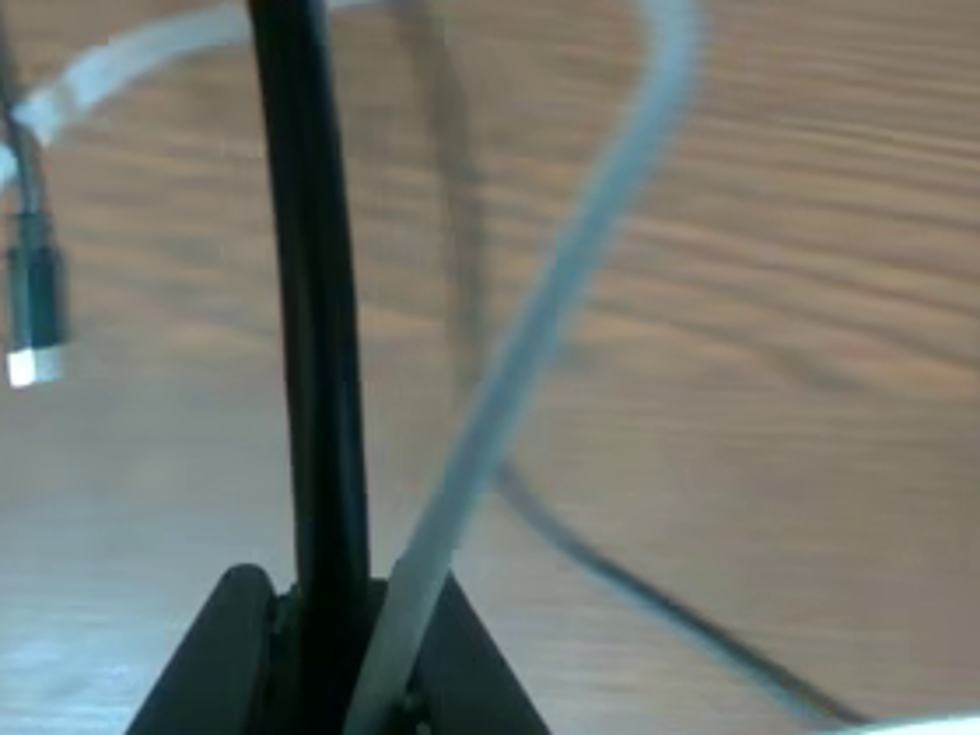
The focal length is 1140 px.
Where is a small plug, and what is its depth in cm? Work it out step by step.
Pixel: (33, 257)
Edges: (36, 215), (36, 383)
Size in pixels = 383 - 215 = 168 px
Actual size ≈ 5.4 cm
Depth = focal length × actual size / size in pixels = 1140 × 5.4 / 168 = 36.6 cm
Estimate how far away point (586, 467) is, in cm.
37.4
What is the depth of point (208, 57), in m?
0.378
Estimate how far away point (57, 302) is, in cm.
36.4
